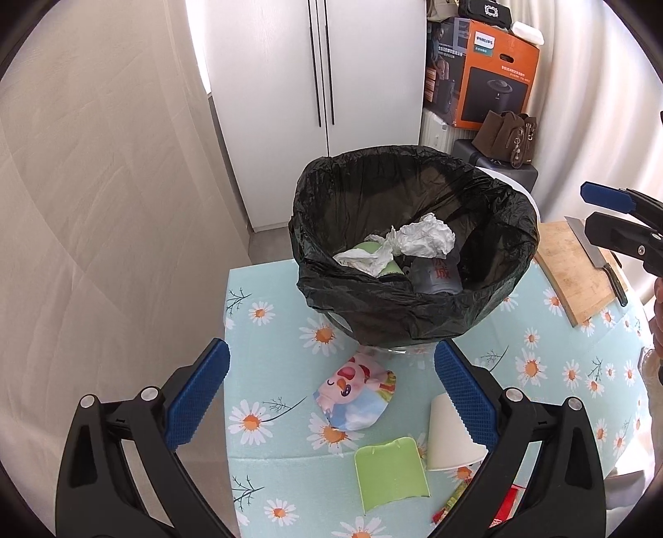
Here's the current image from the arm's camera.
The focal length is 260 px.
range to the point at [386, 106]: 104.1 centimetres.
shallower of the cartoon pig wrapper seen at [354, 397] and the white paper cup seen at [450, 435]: The white paper cup.
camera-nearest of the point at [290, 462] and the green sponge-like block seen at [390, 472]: The green sponge-like block seen at [390, 472].
